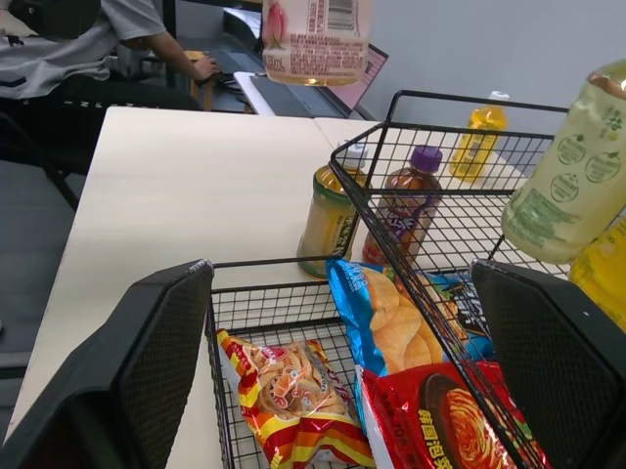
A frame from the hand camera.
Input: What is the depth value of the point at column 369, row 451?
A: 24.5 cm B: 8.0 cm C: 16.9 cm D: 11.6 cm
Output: A
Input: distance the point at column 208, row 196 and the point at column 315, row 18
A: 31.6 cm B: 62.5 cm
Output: A
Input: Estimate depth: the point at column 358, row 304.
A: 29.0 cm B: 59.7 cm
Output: A
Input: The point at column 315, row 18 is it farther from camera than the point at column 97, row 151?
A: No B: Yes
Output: A
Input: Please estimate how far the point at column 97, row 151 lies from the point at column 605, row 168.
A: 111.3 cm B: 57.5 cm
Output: B
